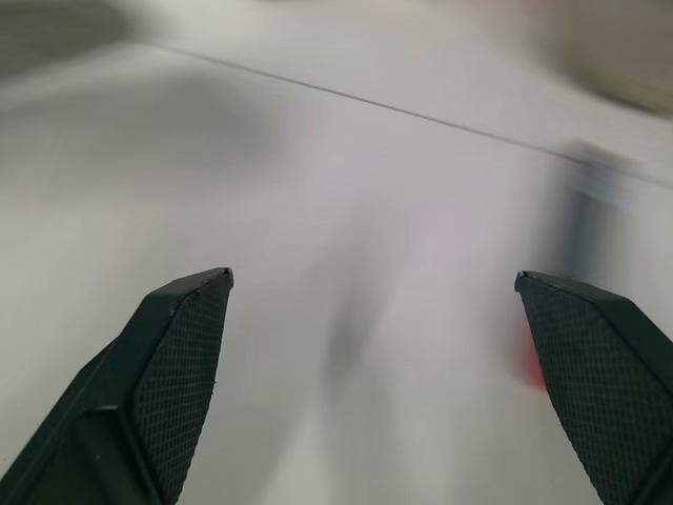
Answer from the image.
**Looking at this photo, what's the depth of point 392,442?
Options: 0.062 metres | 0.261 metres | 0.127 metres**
0.127 metres

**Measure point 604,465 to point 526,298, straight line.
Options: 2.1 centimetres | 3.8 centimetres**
3.8 centimetres

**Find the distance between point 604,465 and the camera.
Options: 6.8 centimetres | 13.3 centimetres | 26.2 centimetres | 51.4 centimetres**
6.8 centimetres

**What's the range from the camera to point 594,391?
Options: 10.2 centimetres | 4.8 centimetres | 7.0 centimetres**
7.0 centimetres

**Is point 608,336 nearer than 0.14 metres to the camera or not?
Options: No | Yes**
Yes

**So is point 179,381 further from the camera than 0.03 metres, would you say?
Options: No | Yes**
Yes

